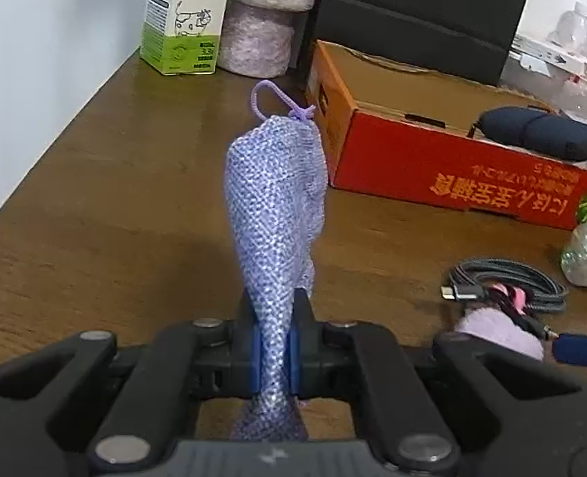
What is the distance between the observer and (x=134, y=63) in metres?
0.569

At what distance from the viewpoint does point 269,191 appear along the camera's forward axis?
0.134 metres

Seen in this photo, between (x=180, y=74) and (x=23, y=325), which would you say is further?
(x=180, y=74)

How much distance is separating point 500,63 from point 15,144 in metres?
0.773

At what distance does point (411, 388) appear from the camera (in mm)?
79

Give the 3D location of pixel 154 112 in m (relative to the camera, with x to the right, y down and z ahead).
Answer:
(-0.133, -0.120, 0.471)

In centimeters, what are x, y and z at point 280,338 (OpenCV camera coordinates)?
(-0.3, 2.3, 11.8)

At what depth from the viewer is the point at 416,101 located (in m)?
0.619

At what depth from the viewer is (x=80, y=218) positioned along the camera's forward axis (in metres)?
0.315

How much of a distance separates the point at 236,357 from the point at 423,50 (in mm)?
583

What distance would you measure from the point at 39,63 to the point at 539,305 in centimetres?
75.3

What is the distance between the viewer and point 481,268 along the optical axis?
0.368 meters

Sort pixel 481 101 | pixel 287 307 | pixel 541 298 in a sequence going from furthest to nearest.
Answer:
pixel 481 101, pixel 541 298, pixel 287 307

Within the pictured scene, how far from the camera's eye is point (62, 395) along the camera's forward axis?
71 mm

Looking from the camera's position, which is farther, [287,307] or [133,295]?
[133,295]

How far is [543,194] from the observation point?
44.7 cm

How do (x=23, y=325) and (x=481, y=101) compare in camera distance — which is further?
(x=481, y=101)

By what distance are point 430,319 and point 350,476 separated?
274 millimetres

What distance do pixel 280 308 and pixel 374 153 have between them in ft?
1.004

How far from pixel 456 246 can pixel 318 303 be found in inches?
5.93

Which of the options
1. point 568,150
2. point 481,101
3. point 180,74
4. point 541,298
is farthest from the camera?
point 481,101

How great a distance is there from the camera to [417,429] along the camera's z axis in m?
0.067

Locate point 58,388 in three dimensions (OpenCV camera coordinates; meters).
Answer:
(-0.037, 0.025, 0.073)
